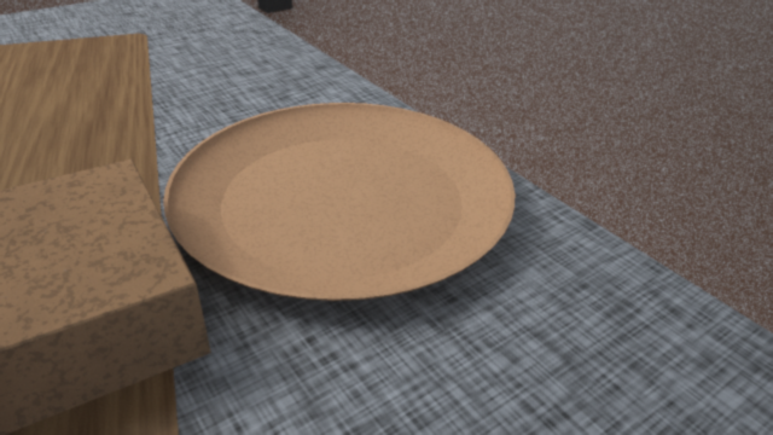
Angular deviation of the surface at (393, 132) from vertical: 69 degrees
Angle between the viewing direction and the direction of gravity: 53 degrees
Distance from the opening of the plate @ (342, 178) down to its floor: 1.4cm
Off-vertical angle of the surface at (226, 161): 69 degrees
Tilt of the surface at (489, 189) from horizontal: 25 degrees
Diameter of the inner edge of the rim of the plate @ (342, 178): 20.1cm
